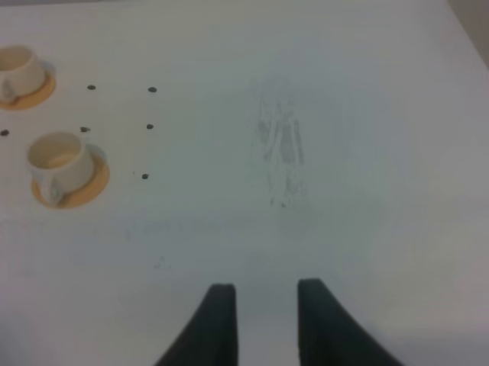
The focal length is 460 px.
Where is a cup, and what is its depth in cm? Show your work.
Position in the image: (59, 162)
Edges: (46, 135), (74, 190)
Apparent size = sqrt((74 - 46)^2 + (190 - 135)^2) = 62 px
Physical size: about 6.2 cm
Distance = focal length * physical size / apparent size = 460 * 6.2 / 62 = 46.0 cm
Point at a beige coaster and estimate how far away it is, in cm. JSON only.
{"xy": [82, 196], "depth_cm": 44.4}
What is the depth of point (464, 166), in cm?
46.0
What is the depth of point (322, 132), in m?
0.497
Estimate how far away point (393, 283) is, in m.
0.382
